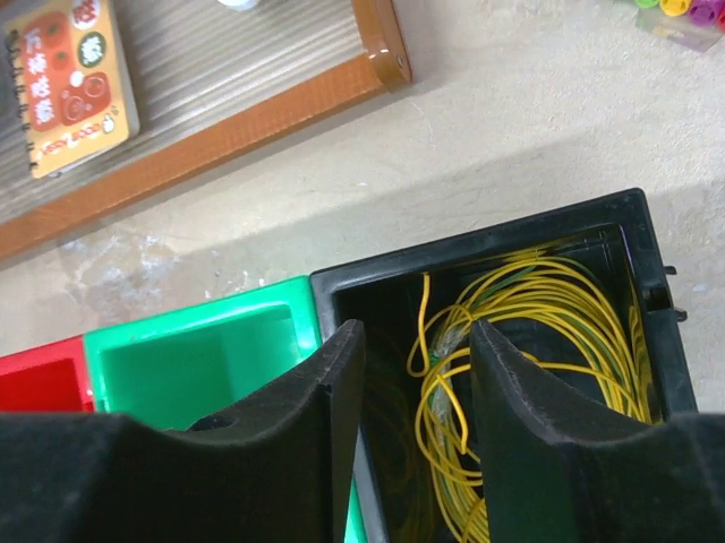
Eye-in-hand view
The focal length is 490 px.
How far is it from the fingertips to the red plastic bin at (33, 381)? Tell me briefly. approx 8.8 inches
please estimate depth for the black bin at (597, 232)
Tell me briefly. Depth: 6.7 inches.
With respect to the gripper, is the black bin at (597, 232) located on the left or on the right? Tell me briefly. From what I can see, right.
